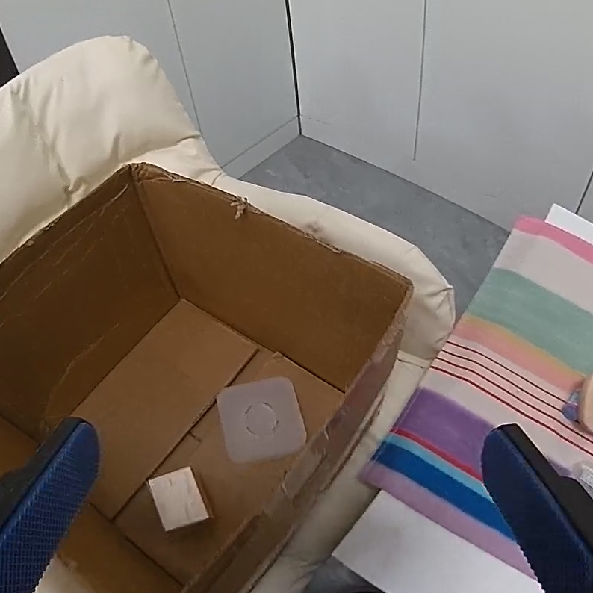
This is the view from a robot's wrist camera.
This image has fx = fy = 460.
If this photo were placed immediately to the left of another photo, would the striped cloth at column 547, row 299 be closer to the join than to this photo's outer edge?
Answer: yes
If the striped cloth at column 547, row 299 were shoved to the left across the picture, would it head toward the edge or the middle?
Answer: the middle
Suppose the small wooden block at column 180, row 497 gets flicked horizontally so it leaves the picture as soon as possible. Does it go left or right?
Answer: left
